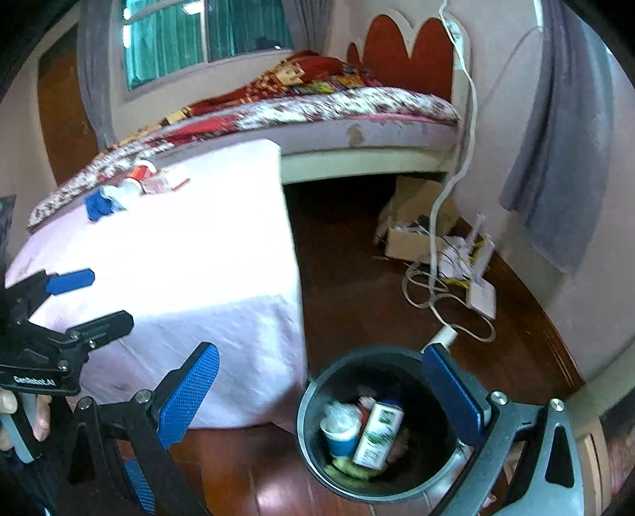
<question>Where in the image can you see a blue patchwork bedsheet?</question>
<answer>No blue patchwork bedsheet in view, so I can't say.</answer>
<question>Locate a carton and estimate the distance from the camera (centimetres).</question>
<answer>(377, 434), 36.7 centimetres</answer>
